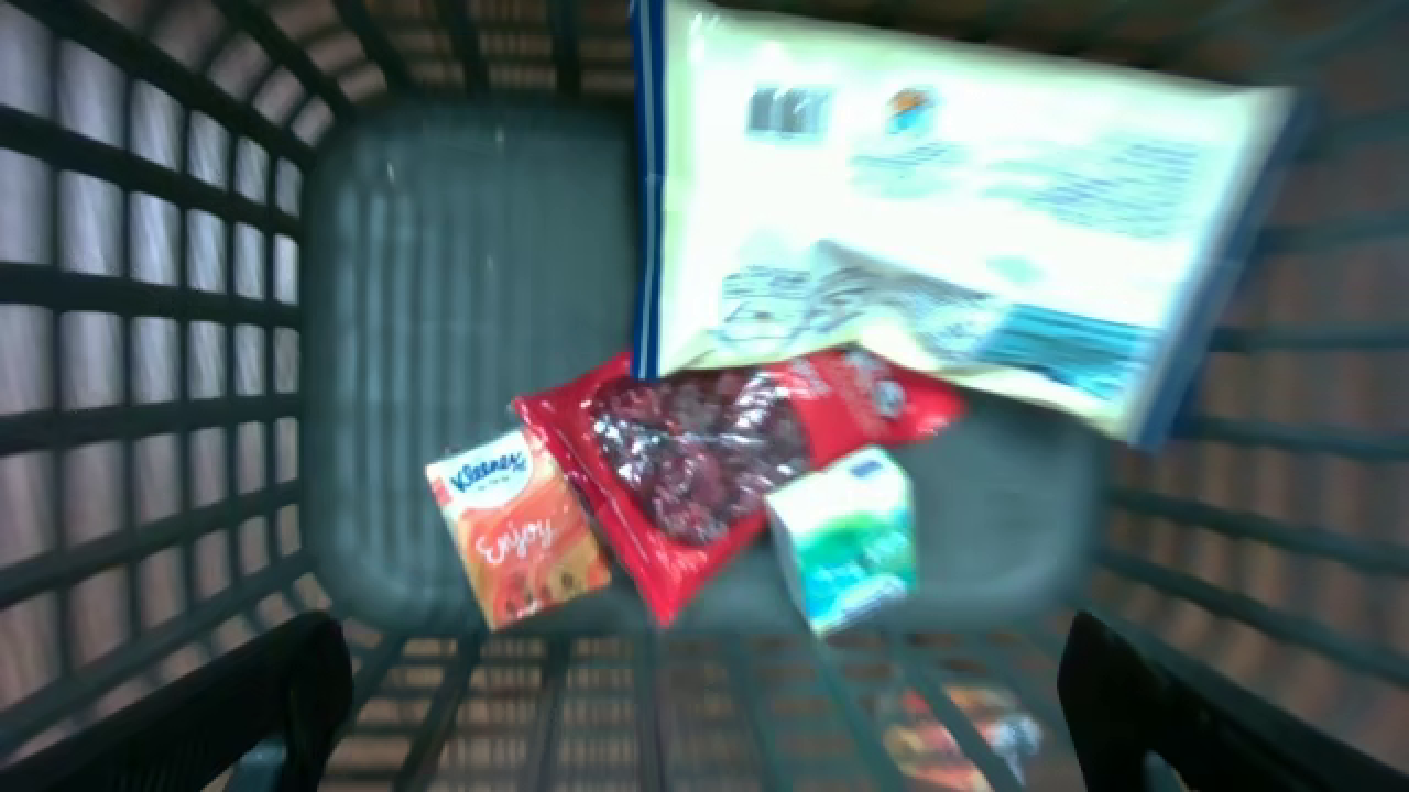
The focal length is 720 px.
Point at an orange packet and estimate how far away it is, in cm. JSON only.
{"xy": [507, 498], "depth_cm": 28.6}
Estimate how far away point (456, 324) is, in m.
0.308
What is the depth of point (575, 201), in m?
0.312
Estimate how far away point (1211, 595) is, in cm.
27.2
